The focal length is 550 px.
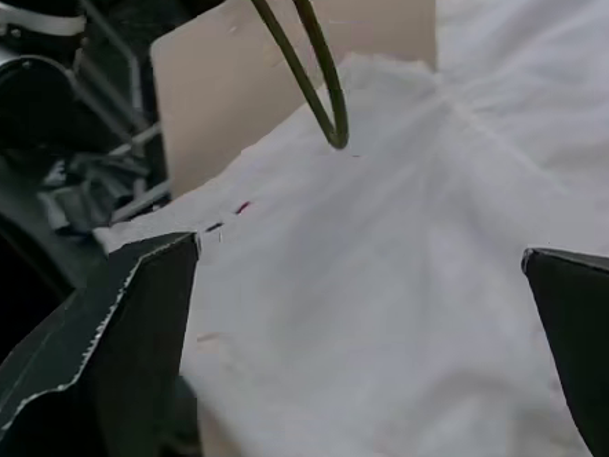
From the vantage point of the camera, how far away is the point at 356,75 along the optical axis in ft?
1.404

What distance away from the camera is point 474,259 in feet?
0.852

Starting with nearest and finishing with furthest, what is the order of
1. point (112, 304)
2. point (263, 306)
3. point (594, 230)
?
point (112, 304) < point (594, 230) < point (263, 306)

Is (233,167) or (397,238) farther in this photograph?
(233,167)

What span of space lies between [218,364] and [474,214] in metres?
0.160

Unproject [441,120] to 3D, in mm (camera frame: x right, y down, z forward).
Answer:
(88, -70, 345)

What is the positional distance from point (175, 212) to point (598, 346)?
1.190 ft

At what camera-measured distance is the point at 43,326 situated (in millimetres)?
64

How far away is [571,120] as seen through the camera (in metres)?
0.292

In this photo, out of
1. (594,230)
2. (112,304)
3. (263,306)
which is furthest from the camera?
(263,306)

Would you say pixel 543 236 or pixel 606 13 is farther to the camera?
pixel 606 13

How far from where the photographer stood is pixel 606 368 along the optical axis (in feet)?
0.246

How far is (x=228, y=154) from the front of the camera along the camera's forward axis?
0.448 m

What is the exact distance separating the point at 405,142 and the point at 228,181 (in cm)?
14.3

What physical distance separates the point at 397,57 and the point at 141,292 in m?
0.391

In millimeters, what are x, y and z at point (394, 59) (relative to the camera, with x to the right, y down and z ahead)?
(70, -132, 419)

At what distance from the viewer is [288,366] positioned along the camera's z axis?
0.283 meters

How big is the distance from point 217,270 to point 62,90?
0.160 metres

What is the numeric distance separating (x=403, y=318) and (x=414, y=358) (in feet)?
0.078

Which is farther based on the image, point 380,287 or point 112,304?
point 380,287

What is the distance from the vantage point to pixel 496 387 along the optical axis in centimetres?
21.4

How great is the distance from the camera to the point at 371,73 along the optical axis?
0.418m

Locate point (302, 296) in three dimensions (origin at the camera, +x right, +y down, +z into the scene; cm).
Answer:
(-0.1, 3.9, 31.2)
